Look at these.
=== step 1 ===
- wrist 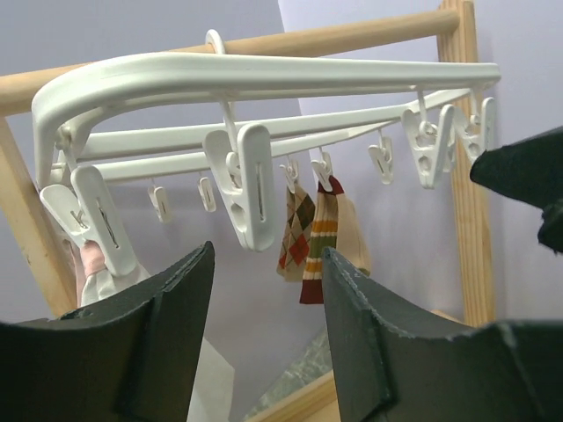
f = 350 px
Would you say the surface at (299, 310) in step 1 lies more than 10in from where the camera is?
Yes
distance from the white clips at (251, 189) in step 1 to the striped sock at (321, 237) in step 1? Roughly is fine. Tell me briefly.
It comes to 14in.
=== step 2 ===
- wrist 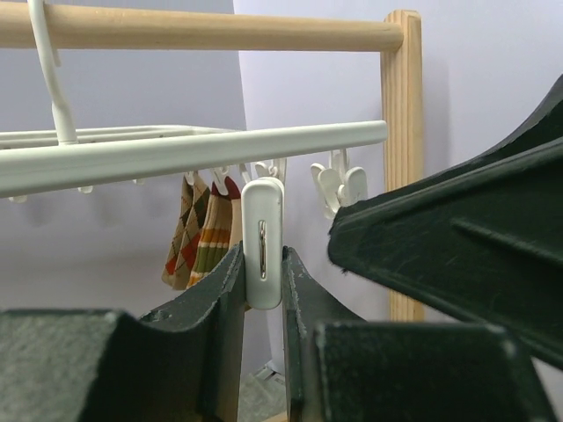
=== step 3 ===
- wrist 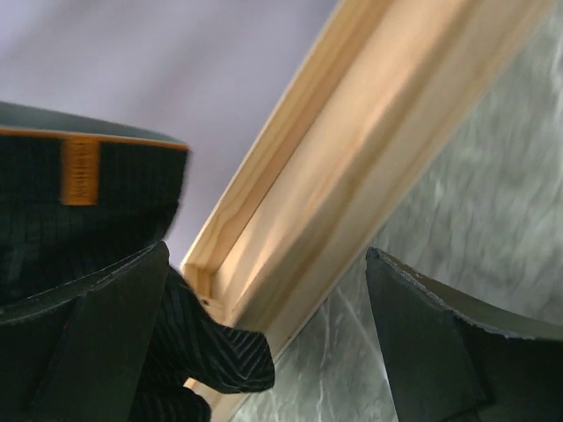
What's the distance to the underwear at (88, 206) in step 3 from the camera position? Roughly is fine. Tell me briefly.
Its depth is about 6in.
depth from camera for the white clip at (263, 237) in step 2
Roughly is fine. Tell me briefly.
Somewhere near 5in.
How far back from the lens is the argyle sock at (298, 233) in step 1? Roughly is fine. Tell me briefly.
22in from the camera.
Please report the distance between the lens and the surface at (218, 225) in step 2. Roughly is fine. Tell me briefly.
The camera is 16in from the surface at (218, 225) in step 2.
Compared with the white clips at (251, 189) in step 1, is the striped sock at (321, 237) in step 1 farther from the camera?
Yes
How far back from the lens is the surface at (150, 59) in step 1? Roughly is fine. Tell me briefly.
Maybe 4in.
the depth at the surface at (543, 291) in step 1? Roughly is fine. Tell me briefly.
The surface at (543, 291) in step 1 sits about 22in away.
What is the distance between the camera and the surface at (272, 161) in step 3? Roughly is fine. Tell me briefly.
Looks like 17in.
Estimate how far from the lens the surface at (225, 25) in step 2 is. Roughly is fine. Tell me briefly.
Its depth is about 11in.
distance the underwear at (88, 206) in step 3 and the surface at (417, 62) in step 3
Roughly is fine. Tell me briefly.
The distance is about 7in.
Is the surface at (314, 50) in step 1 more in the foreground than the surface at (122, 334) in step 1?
No
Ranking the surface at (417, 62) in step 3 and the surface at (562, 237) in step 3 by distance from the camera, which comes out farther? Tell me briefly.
Looks like the surface at (417, 62) in step 3.
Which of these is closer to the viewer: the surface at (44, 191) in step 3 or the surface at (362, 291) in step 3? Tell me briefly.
It looks like the surface at (44, 191) in step 3 is nearer.
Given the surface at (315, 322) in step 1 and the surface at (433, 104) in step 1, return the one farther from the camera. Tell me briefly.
The surface at (315, 322) in step 1 sits farther back.
